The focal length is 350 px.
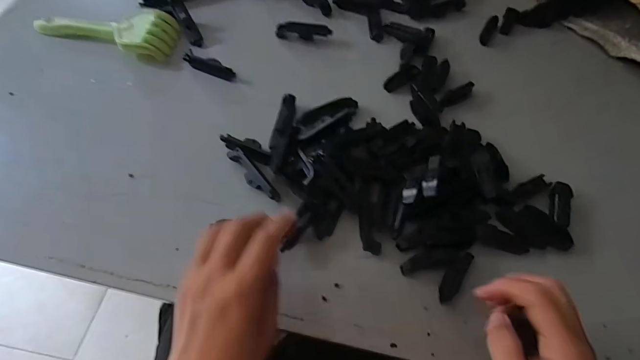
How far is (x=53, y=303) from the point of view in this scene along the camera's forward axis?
81.9 cm

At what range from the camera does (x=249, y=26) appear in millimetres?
481

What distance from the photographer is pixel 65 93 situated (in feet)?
1.347

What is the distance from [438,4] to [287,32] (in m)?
0.232

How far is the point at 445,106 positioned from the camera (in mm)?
413

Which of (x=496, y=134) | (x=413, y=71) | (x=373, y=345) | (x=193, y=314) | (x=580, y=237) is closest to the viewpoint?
(x=193, y=314)

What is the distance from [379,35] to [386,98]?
0.367 ft

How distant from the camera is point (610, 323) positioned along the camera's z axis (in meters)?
0.307

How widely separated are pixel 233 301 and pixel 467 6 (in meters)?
0.530

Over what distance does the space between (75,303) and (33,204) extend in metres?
0.627

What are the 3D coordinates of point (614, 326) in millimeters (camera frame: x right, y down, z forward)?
(258, 128, 305)

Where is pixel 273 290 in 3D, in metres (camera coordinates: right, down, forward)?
(-0.033, 0.079, 0.249)

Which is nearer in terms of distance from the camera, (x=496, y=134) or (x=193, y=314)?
(x=193, y=314)

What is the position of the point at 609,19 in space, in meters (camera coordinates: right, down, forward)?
(0.423, -0.235, 0.509)

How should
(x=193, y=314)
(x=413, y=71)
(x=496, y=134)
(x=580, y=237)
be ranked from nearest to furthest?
(x=193, y=314)
(x=580, y=237)
(x=496, y=134)
(x=413, y=71)

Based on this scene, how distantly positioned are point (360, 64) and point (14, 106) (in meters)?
0.407

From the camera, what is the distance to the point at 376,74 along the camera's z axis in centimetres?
44.4

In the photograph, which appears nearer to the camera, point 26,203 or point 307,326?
point 307,326

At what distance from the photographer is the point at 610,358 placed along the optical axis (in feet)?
0.947

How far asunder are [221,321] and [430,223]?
0.206 m

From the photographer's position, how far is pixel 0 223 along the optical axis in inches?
12.77

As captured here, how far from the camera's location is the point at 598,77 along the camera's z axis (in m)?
0.449

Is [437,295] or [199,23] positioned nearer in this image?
[437,295]
